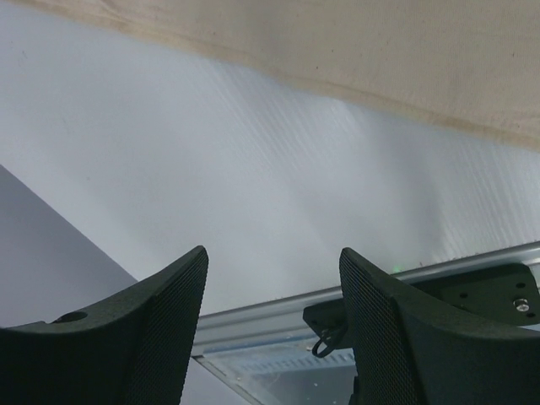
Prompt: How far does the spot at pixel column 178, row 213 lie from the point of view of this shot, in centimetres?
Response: About 28.8 cm

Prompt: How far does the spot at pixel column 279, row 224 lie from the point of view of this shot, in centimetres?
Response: About 27.1 cm

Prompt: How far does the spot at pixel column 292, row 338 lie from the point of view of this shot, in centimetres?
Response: About 37.5 cm

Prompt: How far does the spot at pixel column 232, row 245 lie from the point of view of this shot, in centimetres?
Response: About 30.0 cm

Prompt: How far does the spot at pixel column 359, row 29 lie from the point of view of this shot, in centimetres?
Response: About 17.0 cm

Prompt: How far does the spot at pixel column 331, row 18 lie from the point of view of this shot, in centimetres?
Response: About 16.9 cm

